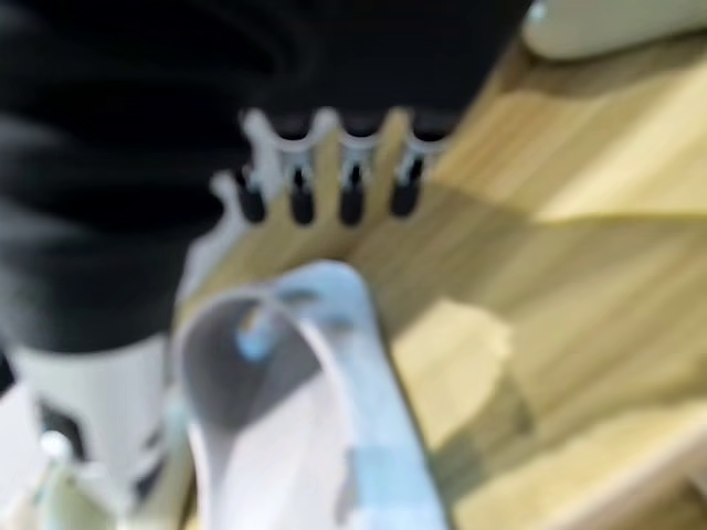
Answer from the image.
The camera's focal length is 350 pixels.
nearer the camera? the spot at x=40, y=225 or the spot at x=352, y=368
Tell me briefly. It looks like the spot at x=40, y=225 is nearer.
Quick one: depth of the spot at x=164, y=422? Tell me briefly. The camera is 4.3 inches from the spot at x=164, y=422.
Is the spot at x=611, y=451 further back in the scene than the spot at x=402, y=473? no
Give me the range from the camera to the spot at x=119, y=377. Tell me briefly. Around 3.3 inches.
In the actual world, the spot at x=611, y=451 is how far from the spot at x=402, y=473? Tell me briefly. About 2.7 inches, straight-line.
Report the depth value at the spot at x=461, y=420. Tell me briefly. Roughly 5.9 inches from the viewpoint.
